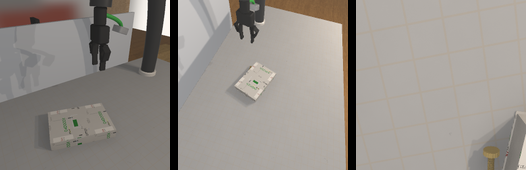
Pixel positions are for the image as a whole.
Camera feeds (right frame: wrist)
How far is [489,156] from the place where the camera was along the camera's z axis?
0.948ft

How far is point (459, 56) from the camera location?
0.903ft

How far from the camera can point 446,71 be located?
0.278 meters

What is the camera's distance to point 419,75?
0.277 metres

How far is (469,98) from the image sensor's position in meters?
0.286

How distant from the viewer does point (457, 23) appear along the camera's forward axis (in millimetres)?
267
